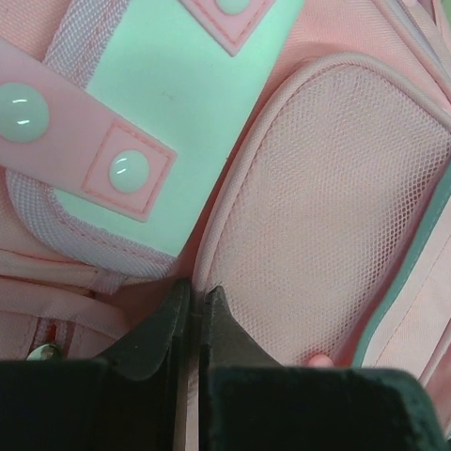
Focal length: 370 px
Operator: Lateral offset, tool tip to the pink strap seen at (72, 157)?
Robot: 3.0 centimetres left
